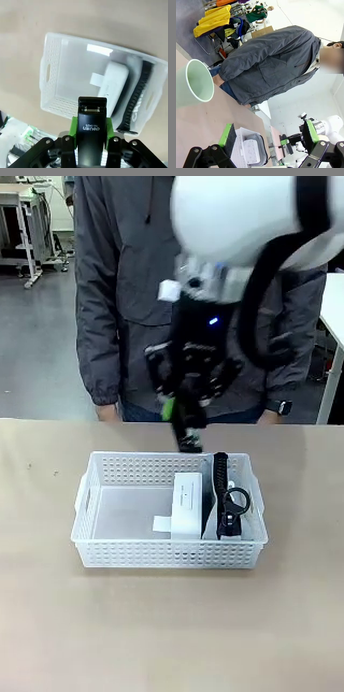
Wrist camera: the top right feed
Estimate depth: pixel (x=188, y=125). (Unit: centimetres) Number only.
33
What distance is the cup at (x=186, y=87) from the camera at in centimetres? Number only.
19
how far is it pixel (x=291, y=9) to the cup at (x=186, y=87)
(Unit: centimetres) Number only.
389
Looking at this photo, what's the depth of pixel (x=326, y=97) in centimetres? Number only.
335
What's the range from the camera to pixel (x=217, y=53) in centimetres? Number only.
259
Tell me how far into the scene pixel (x=197, y=15) sits, measured from the camera. (Unit: centimetres) Number only.
207
How far is pixel (x=260, y=76) from me, looking through this camera in centimetres? Number only.
72
